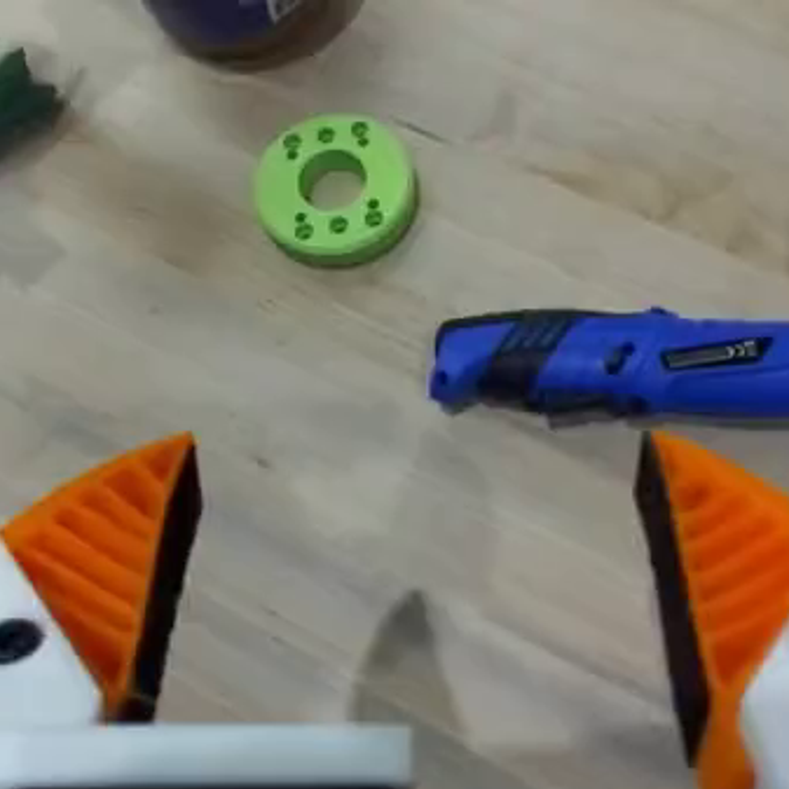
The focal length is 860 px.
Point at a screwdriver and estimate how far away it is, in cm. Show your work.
Pixel: (647, 371)
Edge pixels: (672, 420), (674, 315)
Span in the image = sqrt((674 - 672)**2 + (420 - 315)**2) = 105 px
Physical span ~ 5.0 cm
Depth = focal length * physical span / span in the image = 860 * 5.0 / 105 = 41.0 cm
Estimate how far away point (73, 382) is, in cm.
47.2
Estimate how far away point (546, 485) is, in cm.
42.4
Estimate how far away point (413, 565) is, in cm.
42.0
